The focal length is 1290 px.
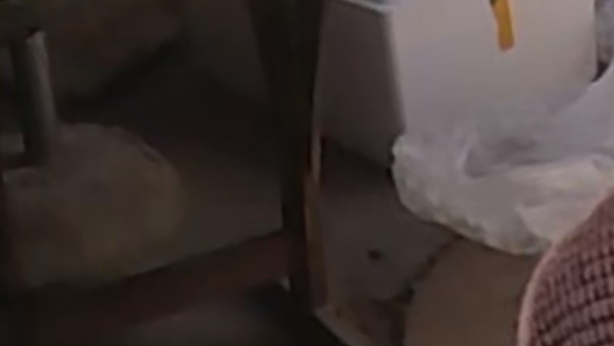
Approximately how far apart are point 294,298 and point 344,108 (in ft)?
1.18

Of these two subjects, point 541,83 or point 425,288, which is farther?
point 541,83

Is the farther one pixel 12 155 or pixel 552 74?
pixel 552 74

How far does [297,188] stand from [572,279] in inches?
32.95

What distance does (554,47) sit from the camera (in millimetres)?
1568

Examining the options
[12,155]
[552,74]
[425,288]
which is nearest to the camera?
[425,288]

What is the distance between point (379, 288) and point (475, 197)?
17.3cm

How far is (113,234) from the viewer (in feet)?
4.46

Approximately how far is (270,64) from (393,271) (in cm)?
33.2

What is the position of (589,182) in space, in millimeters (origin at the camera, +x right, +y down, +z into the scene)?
(252, 8, 1184)

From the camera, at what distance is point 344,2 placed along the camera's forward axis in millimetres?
1368

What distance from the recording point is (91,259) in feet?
4.41

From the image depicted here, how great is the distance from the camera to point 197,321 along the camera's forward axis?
114.3cm

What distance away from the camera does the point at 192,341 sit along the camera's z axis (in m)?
1.14

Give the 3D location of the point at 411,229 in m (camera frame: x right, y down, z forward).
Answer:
(0.107, 0.057, 1.345)

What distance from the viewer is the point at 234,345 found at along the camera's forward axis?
1139 millimetres

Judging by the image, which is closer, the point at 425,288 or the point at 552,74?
the point at 425,288

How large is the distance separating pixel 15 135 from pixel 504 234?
1.867 feet

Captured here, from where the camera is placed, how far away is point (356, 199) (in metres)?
1.40

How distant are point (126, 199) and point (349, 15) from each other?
1.017 feet

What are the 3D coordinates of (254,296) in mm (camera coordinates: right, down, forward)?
(-48, 110, 1161)

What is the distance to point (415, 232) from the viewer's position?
134.0cm

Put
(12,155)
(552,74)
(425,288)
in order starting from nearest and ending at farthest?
(425,288)
(12,155)
(552,74)
